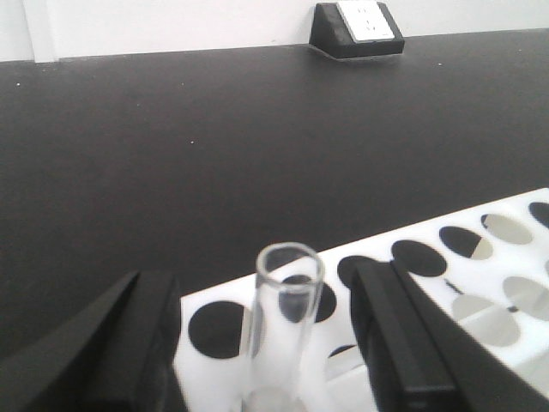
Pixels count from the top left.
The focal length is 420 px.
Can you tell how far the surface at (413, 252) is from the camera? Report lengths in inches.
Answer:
The depth is 7.4 inches.
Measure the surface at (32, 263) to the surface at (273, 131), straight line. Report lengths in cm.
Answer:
My estimate is 27.2 centimeters.
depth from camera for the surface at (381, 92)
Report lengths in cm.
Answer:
59.7 centimeters from the camera.
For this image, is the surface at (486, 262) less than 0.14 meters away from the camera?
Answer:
No
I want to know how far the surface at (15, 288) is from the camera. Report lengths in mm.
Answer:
Maybe 263 millimeters.
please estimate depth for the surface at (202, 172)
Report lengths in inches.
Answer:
Around 15.2 inches.
